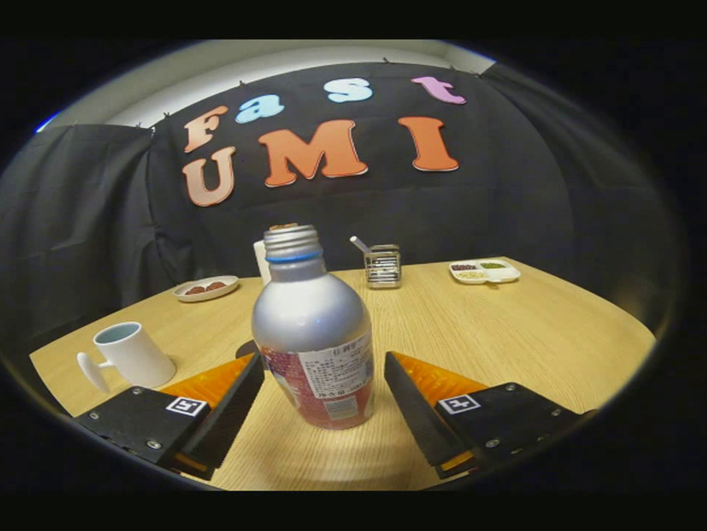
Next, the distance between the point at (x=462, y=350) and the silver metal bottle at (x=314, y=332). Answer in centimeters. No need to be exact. 22 centimetres
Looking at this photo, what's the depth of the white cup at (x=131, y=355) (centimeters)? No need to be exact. 16 centimetres
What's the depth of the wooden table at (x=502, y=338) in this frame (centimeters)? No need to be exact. 26 centimetres
